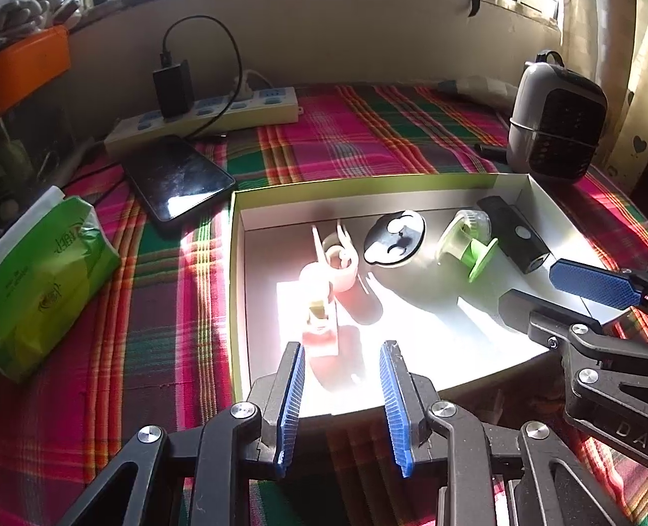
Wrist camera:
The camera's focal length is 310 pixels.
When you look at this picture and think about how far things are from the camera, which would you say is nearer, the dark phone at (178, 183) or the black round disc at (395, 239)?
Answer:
The black round disc, by the look of it.
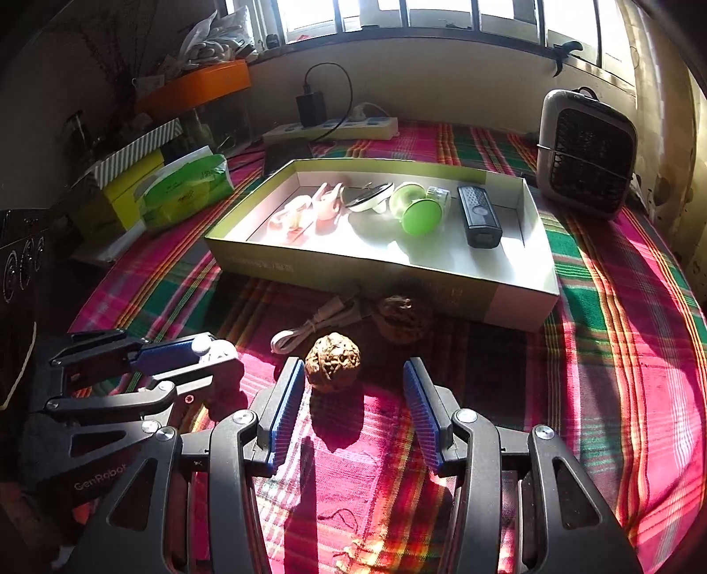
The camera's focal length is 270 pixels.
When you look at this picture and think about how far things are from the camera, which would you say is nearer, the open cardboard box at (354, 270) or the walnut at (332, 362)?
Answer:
The walnut, by the look of it.
